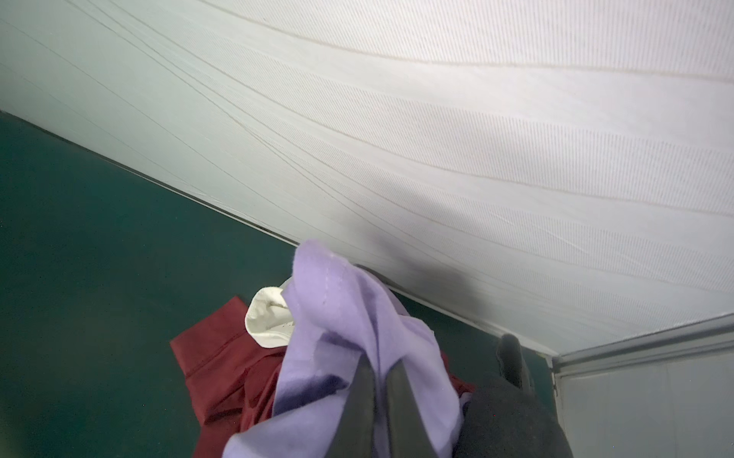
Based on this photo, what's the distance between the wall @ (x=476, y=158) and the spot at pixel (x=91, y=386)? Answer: About 52.6 centimetres
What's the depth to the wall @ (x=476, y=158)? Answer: About 28.2 centimetres
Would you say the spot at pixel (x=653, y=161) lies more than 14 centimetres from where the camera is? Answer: Yes
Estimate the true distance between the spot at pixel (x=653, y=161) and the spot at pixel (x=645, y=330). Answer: About 33.2 centimetres
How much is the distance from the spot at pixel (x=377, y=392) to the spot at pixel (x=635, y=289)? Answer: About 46.1 centimetres
